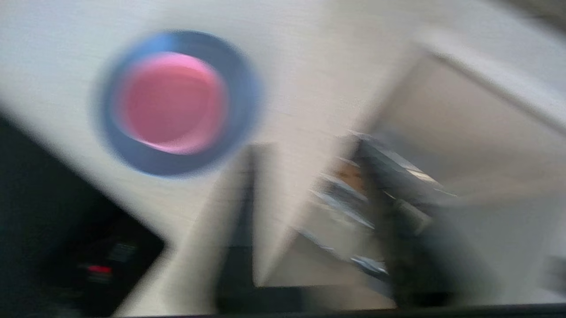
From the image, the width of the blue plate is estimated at 216 mm.
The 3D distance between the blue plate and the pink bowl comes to 79 mm.
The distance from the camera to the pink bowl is 375 mm.
